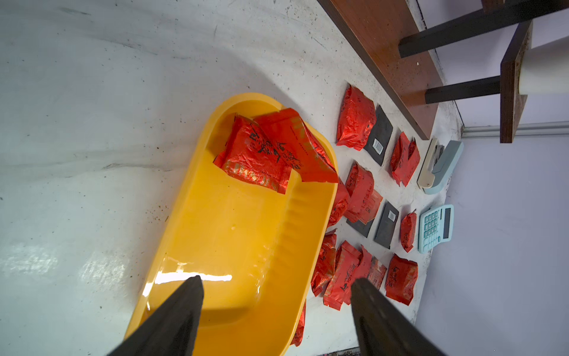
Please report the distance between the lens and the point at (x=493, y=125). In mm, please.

Maybe 685 millimeters.

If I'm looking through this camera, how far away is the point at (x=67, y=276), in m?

Close to 0.158 meters.

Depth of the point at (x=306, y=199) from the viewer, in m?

Looks like 0.263 meters.

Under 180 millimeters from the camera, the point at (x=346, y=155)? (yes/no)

No

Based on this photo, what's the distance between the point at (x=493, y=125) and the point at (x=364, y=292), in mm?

Somewhere around 945 millimeters.

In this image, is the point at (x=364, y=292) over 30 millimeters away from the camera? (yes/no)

Yes

